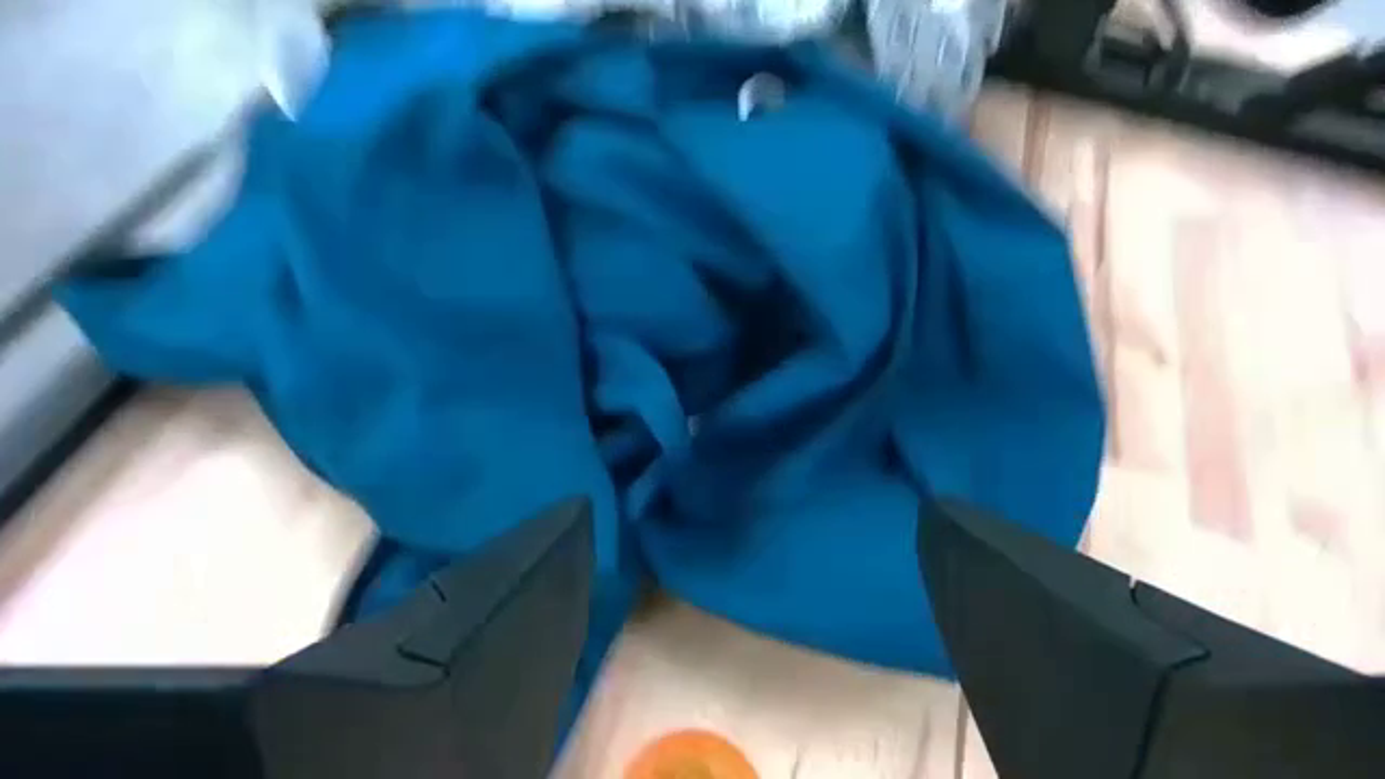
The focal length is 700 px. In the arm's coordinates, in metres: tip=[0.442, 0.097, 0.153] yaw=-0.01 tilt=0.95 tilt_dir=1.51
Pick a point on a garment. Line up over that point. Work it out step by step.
Garment: at (715, 325)
Spot straight below the gripper: (697, 715)
Error right in the picture: about 0.001 m
Error up in the picture: about 0.117 m
Picture right, in the arm's axes = (cos(yaw), sin(yaw)) = (cos(-0.01), sin(-0.01)) = (1.000, -0.010)
Picture up, in the arm's axes = (-sin(yaw), cos(yaw)) = (0.010, 1.000)
Move = error right * picture right + error up * picture up = 0.001 * (1.000, -0.010) + 0.117 * (0.010, 1.000) = (0.002, 0.117) m
Goal = tip + move = (0.442, 0.097) + (0.002, 0.117) = (0.444, 0.214) m
Length of the move = sqrt(0.002^2 + 0.117^2) = 0.117 m
Lined up to begin with (within 0.02 m)? 0.117 >= 0.02, so no
